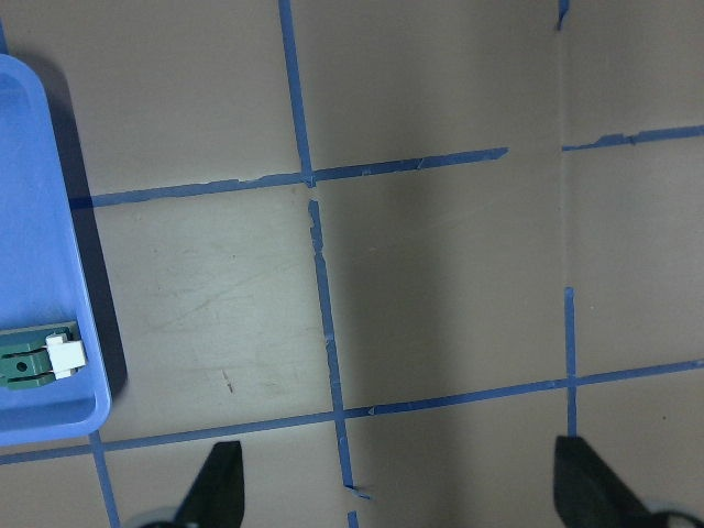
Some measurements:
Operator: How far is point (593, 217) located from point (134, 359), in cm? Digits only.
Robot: 46
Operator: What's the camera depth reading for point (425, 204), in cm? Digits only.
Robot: 47
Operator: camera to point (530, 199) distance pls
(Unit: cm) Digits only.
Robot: 48
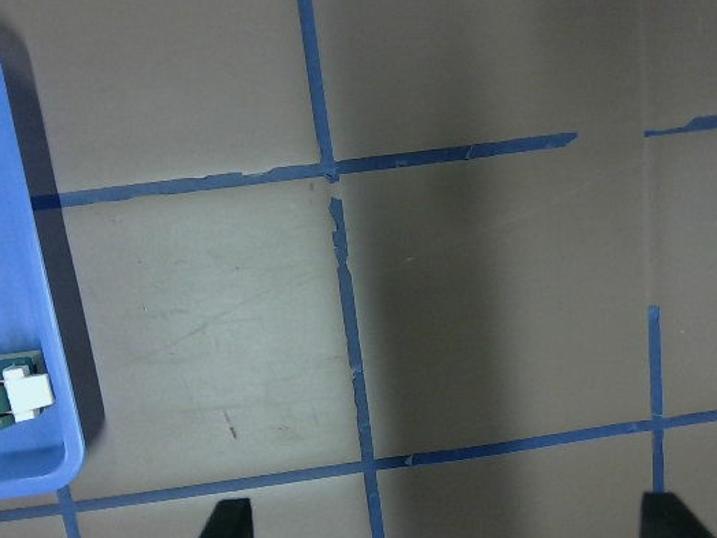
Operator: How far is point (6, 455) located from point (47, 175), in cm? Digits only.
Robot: 22
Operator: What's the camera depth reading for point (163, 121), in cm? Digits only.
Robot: 46
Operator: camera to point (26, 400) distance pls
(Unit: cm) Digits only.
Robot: 45
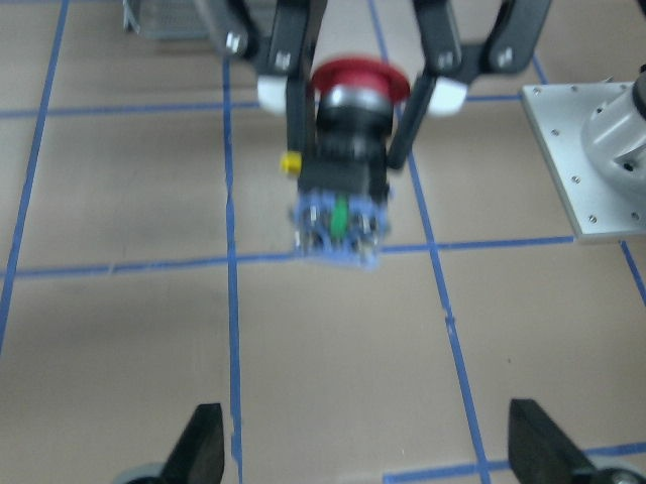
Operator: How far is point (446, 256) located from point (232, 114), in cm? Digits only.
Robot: 34
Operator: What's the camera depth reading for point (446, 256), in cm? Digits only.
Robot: 56
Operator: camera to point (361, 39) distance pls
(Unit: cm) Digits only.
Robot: 72
